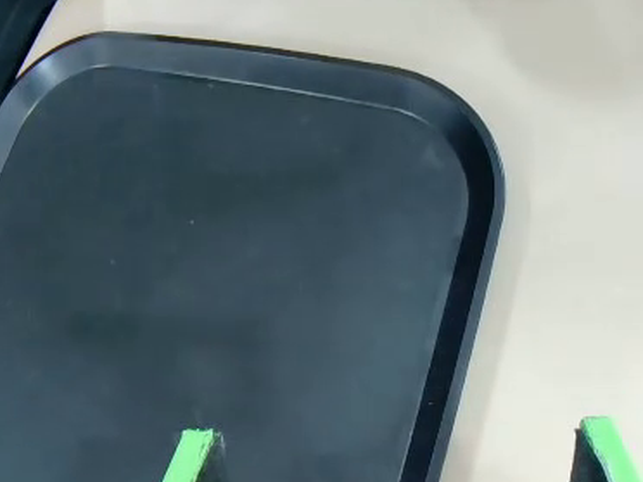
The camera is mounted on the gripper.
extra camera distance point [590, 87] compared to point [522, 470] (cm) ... 4.5
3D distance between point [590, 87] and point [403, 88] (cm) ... 8.7
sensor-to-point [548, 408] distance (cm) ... 22.3
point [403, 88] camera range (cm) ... 26.4
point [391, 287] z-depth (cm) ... 24.6
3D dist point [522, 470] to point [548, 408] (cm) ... 2.6
